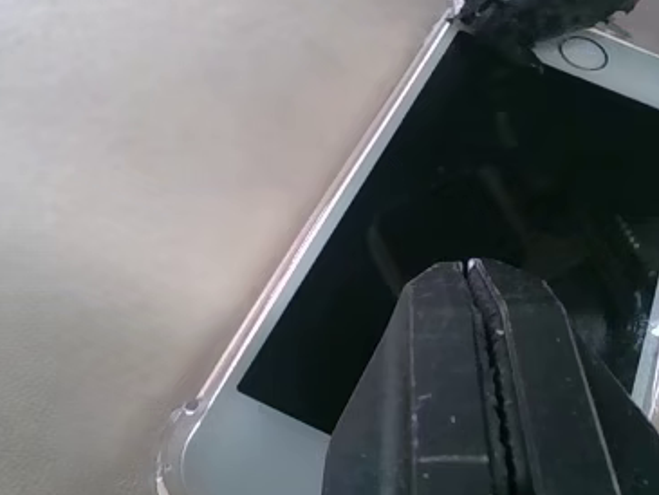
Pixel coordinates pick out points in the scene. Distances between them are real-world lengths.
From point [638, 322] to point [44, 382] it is 9 centimeters.
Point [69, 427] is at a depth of 9 centimeters.
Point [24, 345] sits 10 centimeters from the camera.
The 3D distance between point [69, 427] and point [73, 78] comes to 6 centimeters.
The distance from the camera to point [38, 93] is 12 centimeters.
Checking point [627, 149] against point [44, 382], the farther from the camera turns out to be point [627, 149].
